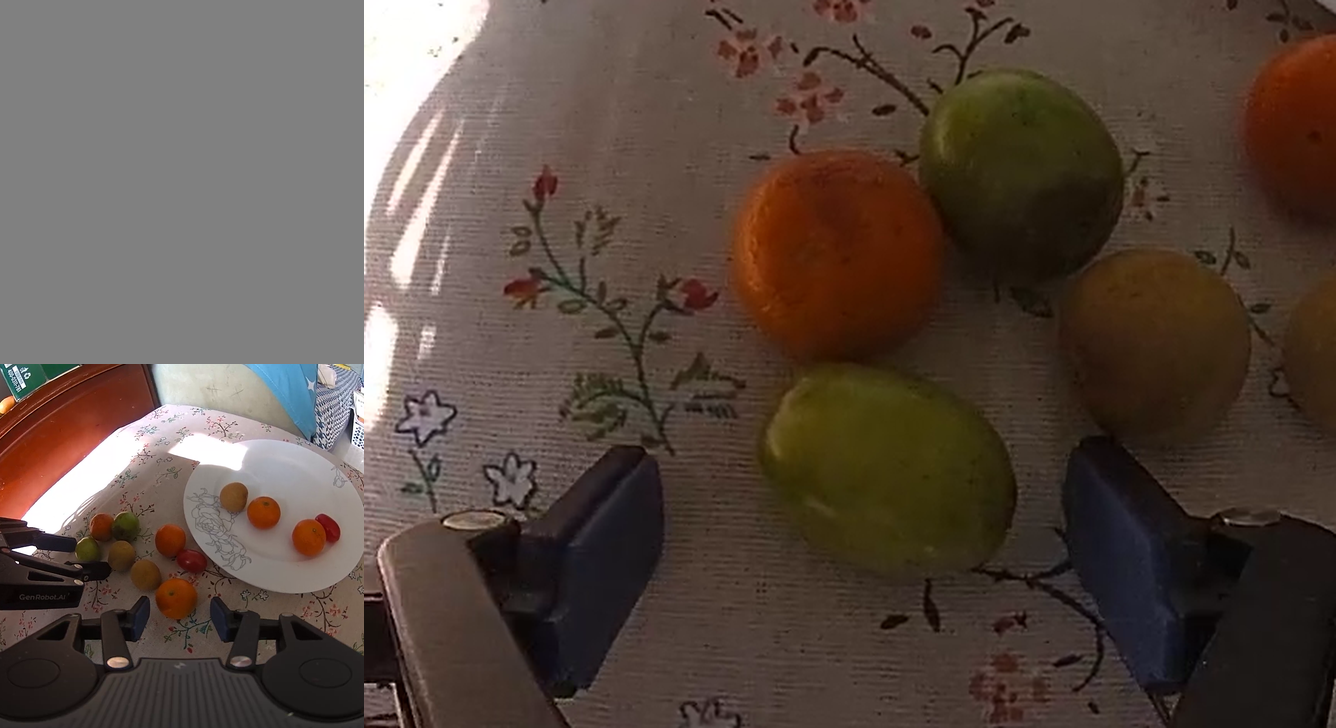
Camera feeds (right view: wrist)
What's the green fruit at <888, 469>'s width? about 1.4 inches
